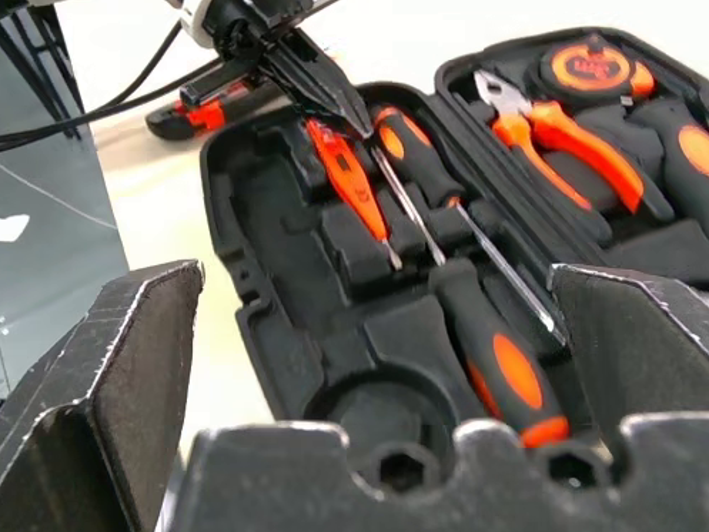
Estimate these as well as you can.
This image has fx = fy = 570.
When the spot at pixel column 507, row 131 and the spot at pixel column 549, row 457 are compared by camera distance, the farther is the spot at pixel column 507, row 131.
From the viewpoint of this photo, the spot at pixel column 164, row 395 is 7.8 cm away.
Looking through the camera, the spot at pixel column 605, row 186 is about 28.7 cm away.
